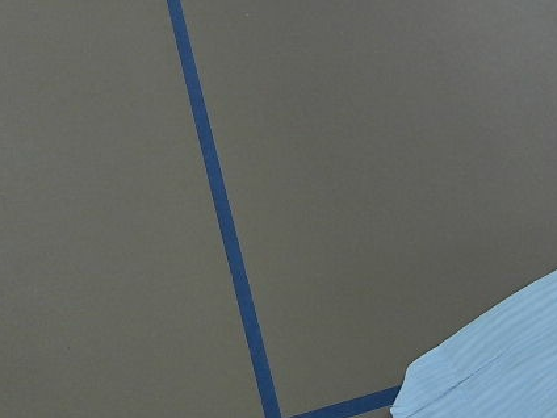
### Checking: how far is the spot at (380,296) from my camera right now? Give it in cm. Leave out the unit.
39.8

### Camera-to-spot at (321,54) range? Give it in cm. Leave out the unit.
45.6

### distance from camera to the spot at (32,230)? Give it in cm. Leave out the unit.
43.0

### distance from camera to the spot at (480,25)? Give it in cm. Leave out the unit.
45.4

### So is the spot at (292,297) further from the camera than 54 centimetres, would you say? Answer yes or no.
No.

